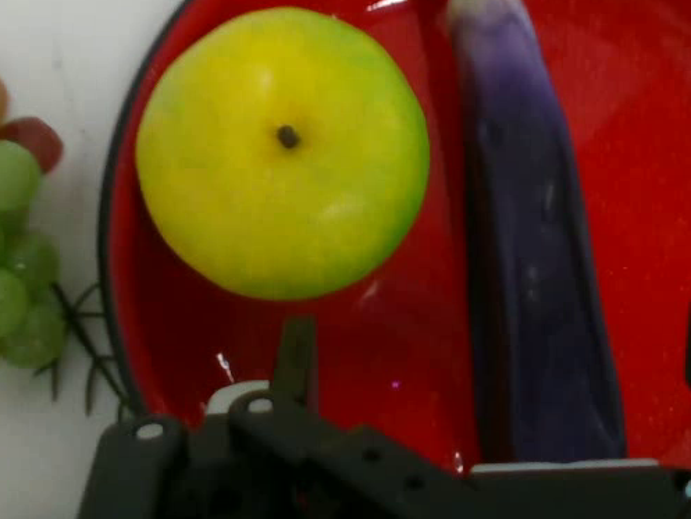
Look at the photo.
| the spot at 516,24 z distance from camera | 26.0 centimeters |
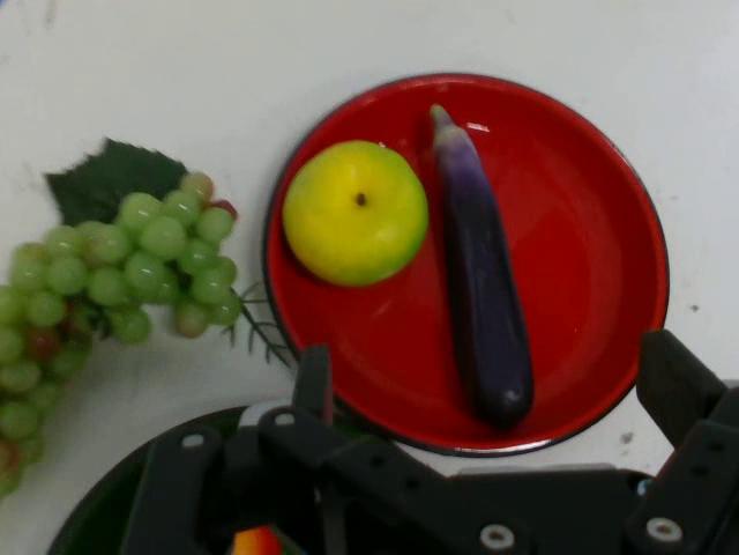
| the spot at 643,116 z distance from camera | 49.3 centimeters |
